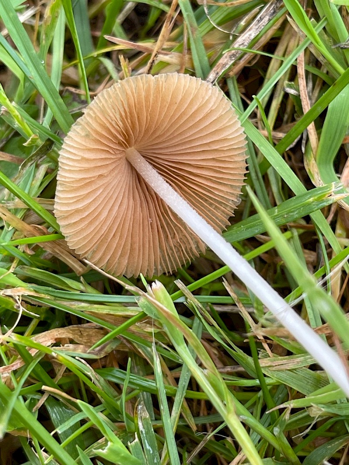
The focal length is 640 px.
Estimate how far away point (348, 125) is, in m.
0.089
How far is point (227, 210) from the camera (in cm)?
9.0
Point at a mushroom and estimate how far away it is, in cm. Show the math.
Pixel: (172, 150)
Opposite edges: (88, 258), (209, 84)
Apparent size = √((209 − 88)² + (258 − 84)²) = 212 px
Physical size ≈ 2.8 cm
Distance = focal length × physical size ÷ apparent size = 640 × 2.8 ÷ 212 = 8.5 cm
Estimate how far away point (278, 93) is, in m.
0.093
